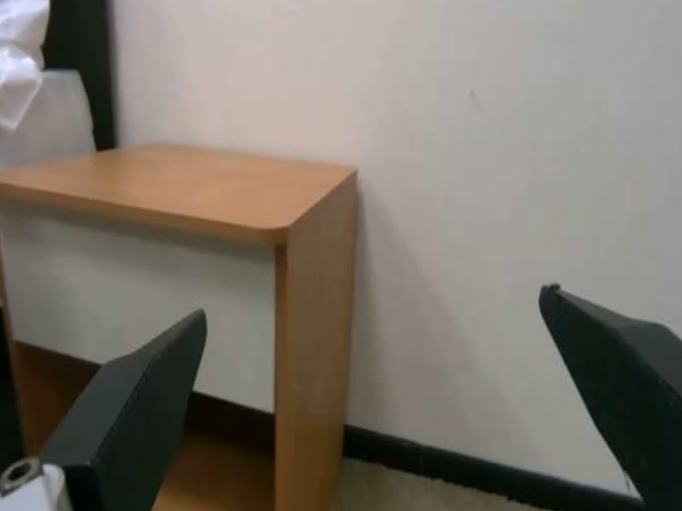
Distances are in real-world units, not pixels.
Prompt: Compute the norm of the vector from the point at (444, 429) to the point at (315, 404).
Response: The estimated distance from the point at (315, 404) to the point at (444, 429) is 328 mm.

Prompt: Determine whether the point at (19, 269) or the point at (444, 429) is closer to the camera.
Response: The point at (19, 269) and the point at (444, 429) differ in depth, and the closer of them is the point at (19, 269).

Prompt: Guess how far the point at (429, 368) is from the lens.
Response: In this image, the depth of the point at (429, 368) is roughly 772 mm.

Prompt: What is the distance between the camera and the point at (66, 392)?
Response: The point at (66, 392) lies at roughly 625 mm from the camera.

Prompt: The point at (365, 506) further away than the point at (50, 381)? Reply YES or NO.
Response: YES.

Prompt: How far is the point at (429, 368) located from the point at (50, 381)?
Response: The vector from the point at (429, 368) to the point at (50, 381) has a length of 618 mm.

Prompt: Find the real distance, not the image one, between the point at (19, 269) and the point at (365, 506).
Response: The distance separating the point at (19, 269) and the point at (365, 506) is roughly 607 mm.

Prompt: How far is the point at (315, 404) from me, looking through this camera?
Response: Along the camera's viewing axis, the point at (315, 404) is 586 mm out.

